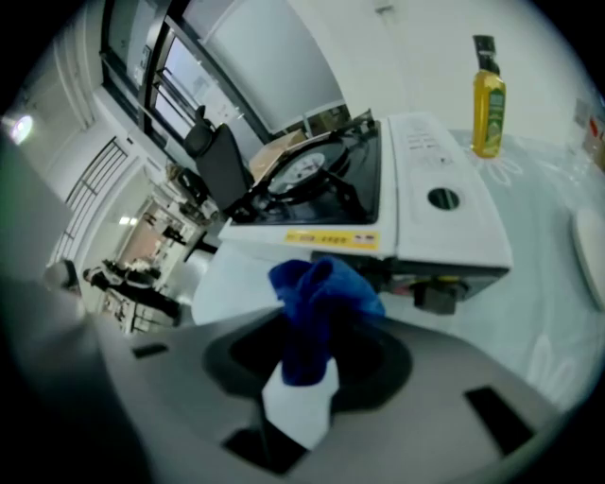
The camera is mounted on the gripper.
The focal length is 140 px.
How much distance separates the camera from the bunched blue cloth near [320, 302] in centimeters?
Roughly 8.3 cm.
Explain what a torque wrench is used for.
A torque wrench is used to tighten a nut or bolt to a specific torque.
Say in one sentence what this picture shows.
A gripper holds a bunched blue cloth in front of a portable stove on a table, with a bottle of yellow liquid standing nearby.
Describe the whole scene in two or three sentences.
Seen through a wide-angle lens, a grey gripper with a blue cloth at its tip faces a white and black portable stove on a pale tablecloth. A bottle of yellow liquid with a dark cap stands to the right of the stove, against a white wall. On the left, the view opens onto a room with windows, lights and assorted dark objects.
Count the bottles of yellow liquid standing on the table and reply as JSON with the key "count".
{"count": 1}
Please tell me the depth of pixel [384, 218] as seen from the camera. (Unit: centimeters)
8.9 cm from the camera.
